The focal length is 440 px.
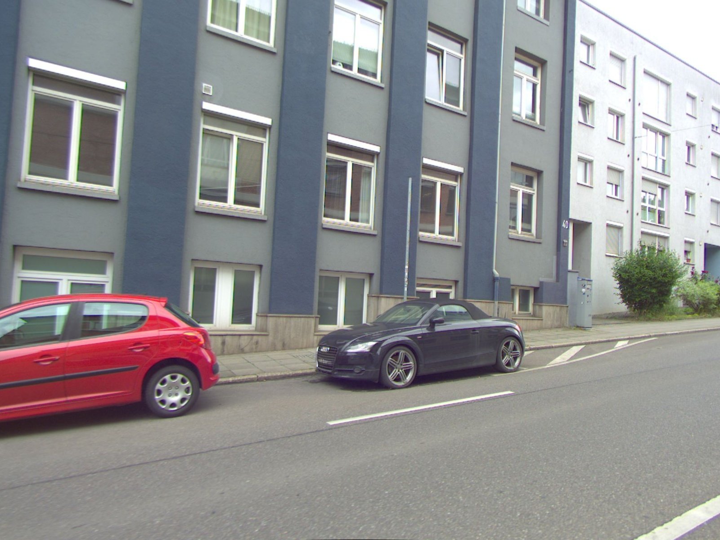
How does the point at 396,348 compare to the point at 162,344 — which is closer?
the point at 162,344

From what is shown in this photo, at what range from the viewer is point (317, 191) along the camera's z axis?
35.7ft

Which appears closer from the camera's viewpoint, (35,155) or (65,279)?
(65,279)

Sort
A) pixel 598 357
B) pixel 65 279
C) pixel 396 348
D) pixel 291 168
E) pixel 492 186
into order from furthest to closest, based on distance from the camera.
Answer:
pixel 492 186 > pixel 291 168 > pixel 598 357 > pixel 65 279 > pixel 396 348

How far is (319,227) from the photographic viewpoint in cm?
1088

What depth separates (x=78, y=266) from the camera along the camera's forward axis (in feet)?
28.3

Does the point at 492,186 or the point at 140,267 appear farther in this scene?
the point at 492,186

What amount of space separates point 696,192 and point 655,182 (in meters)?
4.11

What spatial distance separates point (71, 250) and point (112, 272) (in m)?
0.83

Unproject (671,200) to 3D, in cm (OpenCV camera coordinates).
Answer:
(1727, -374, 2450)

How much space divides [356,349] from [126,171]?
231 inches

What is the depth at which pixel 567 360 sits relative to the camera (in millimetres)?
8832

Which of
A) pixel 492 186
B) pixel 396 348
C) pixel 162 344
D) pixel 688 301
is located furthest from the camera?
pixel 688 301

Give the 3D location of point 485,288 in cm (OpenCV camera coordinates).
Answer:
(385, 54, 1358)

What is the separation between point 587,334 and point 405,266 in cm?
599

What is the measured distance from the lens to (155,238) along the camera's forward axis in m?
8.92

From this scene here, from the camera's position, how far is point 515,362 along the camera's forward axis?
8133 millimetres

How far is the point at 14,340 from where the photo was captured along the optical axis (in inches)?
187

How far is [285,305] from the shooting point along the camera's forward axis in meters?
10.3

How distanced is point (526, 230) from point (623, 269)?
688 centimetres

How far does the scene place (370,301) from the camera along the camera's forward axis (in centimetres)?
1159

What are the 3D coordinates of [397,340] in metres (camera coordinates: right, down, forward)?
(0.60, 1.09, 7.12)

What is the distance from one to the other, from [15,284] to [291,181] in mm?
5674
